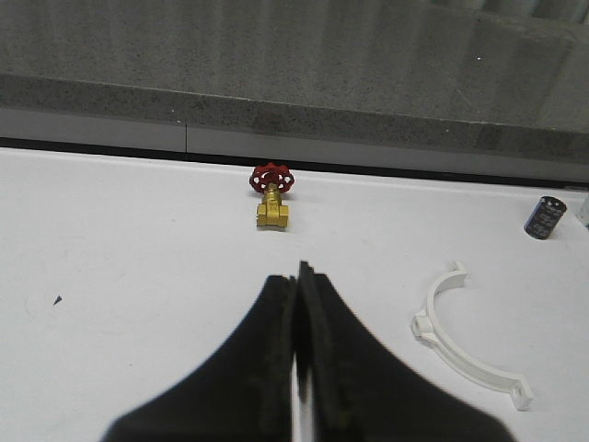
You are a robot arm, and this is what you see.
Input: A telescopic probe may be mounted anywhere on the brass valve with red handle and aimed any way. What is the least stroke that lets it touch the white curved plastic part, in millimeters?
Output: 159 millimetres.
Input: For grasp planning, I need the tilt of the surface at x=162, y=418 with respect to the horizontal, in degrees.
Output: 39°.
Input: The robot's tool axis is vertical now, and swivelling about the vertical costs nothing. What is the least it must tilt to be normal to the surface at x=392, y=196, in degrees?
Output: 0°.
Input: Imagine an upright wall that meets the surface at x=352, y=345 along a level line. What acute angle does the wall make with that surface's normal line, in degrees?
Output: 32°.
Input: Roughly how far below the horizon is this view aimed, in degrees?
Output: 40°.
